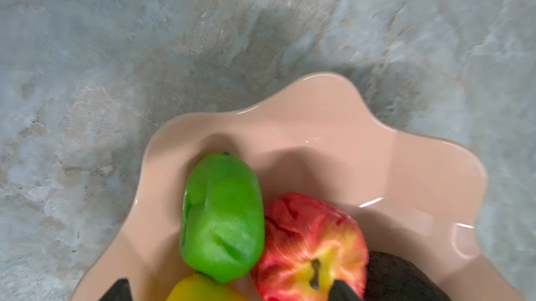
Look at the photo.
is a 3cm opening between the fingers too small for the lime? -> yes
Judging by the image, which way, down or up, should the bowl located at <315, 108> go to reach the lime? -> down
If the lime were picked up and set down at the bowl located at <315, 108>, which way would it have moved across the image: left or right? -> right
